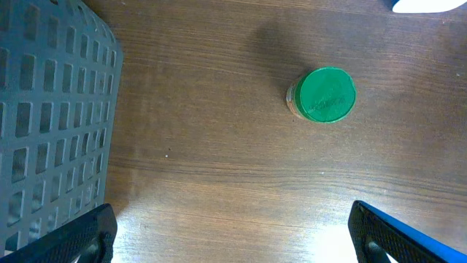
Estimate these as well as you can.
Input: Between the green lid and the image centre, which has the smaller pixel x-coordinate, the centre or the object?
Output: The centre.
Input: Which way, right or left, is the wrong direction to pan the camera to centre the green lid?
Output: Left.
